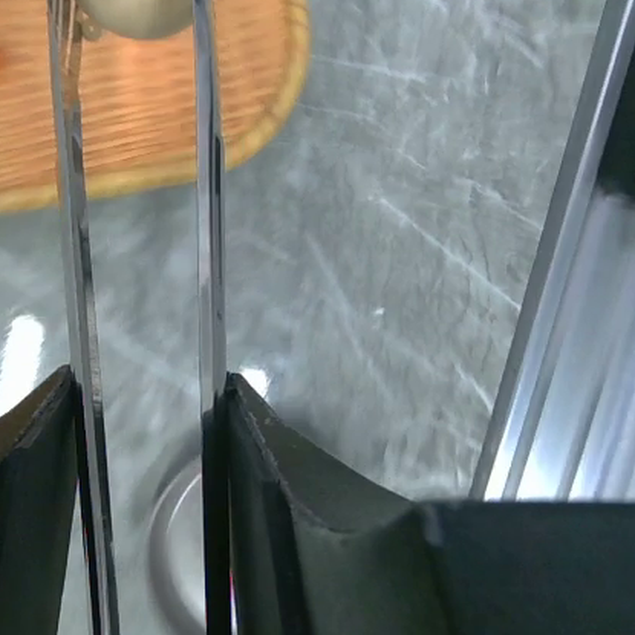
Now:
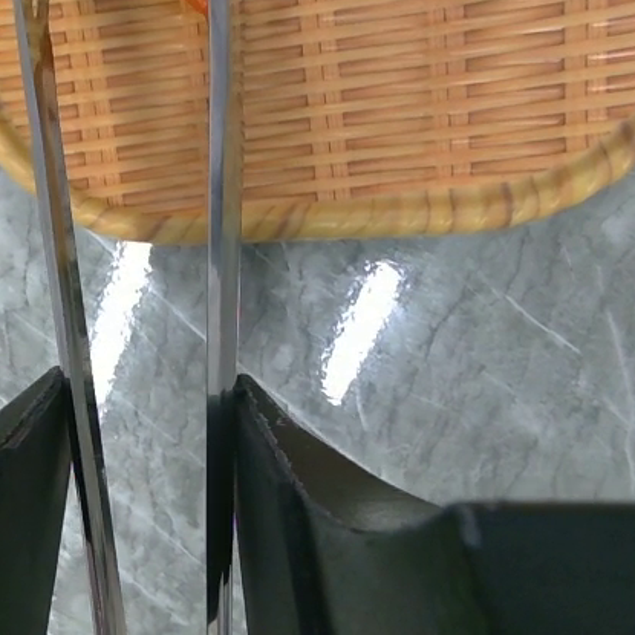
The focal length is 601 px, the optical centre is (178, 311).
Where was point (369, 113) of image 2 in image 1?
[124, 116]
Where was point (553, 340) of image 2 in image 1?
[279, 258]
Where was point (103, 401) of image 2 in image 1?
out of view
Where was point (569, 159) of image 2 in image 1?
[243, 128]
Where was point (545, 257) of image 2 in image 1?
[258, 202]
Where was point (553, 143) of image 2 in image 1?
[232, 120]
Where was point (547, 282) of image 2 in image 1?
[264, 218]
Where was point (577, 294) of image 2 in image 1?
[285, 224]
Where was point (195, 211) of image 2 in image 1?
[20, 186]
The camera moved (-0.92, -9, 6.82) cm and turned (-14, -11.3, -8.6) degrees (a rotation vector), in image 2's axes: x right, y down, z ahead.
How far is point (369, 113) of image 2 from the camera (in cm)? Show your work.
In image 1: (124, 116)
Lens distortion: small
With the camera's turn undone = (124, 116) rotated by (14, 11.3, 8.6) degrees = (290, -64)
Shift in y = -64 - 113 = -177 px
Pixels from centre = -64 - 311 = -375 px
Depth = (focal length * move down - pixels from centre * move ahead) / shift = (601 * (-9) - (-375) * 6.82) / (-177) = (-5409 - (-2557.5)) / (-177) = -2851.5 / (-177) = 16.1 cm
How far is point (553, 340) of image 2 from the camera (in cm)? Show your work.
In image 1: (279, 258)
Lens distortion: small
With the camera's turn undone = (279, 258) rotated by (14, 11.3, 8.6) degrees = (435, 123)
Shift in y = 123 - 340 = -217 px
Pixels from centre = 123 - 311 = -188 px
Depth = (focal length * move down - pixels from centre * move ahead) / shift = (601 * (-9) - (-188) * 6.82) / (-217) = (-5409 - (-1282.16)) / (-217) = -4126.84 / (-217) = 19.0 cm
